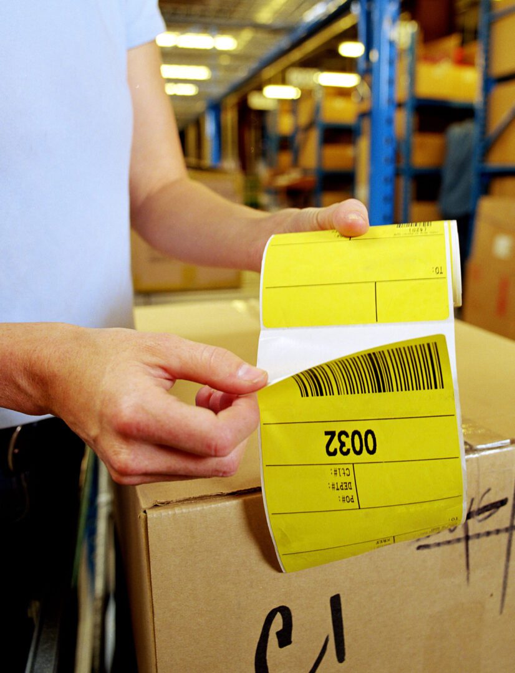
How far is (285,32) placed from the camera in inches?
195

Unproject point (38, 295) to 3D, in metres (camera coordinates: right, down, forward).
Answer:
(-0.23, -0.04, 0.56)

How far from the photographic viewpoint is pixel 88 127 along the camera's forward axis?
597 millimetres

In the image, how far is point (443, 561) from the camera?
0.46m

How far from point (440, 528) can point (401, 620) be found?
11cm

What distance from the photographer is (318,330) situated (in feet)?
1.30

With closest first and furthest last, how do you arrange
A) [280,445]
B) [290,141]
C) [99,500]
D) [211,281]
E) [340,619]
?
[280,445] → [340,619] → [99,500] → [211,281] → [290,141]

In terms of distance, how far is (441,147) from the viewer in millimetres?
4137

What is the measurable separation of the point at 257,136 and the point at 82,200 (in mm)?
12873

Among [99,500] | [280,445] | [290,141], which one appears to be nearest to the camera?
[280,445]

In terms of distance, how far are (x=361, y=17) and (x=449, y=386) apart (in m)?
2.40

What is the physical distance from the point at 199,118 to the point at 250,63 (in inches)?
133

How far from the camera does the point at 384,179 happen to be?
231 centimetres

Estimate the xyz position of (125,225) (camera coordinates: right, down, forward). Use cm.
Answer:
(-17, -14, 68)

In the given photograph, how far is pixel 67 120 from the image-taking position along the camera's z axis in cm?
57

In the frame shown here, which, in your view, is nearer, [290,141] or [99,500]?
[99,500]

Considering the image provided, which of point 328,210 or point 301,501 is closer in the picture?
point 301,501

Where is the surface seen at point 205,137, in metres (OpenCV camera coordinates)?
(-1.26, -4.83, 13.24)

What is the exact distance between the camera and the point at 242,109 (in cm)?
1331

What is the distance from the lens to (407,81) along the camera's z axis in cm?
387

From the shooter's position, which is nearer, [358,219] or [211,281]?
[358,219]

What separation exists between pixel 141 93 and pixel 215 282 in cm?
116

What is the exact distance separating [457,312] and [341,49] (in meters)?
6.33
